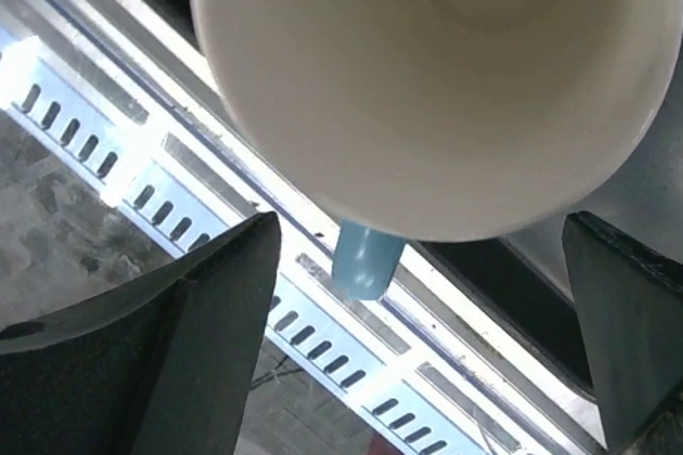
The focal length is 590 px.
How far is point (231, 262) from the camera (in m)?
0.11
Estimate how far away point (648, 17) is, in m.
0.09
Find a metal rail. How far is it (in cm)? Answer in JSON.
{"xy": [93, 116], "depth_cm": 25.3}
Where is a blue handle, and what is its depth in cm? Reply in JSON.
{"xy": [365, 257], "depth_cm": 12.6}
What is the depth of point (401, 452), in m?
0.30
